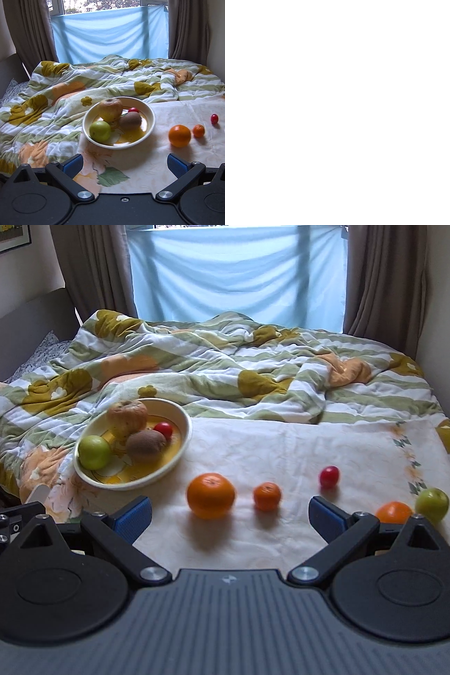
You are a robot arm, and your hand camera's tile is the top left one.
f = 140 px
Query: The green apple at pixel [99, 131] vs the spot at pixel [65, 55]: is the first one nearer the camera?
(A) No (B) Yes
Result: (B)
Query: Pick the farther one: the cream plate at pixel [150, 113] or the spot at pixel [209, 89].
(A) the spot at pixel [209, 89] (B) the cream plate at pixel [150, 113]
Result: (A)
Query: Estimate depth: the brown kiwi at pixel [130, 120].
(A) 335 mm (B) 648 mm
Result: (A)
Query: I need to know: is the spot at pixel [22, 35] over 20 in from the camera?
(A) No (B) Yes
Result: (B)
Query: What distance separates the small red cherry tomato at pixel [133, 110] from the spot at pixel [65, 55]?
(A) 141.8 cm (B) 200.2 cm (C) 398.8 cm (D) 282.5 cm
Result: (A)
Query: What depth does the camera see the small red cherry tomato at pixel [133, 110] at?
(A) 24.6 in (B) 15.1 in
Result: (B)
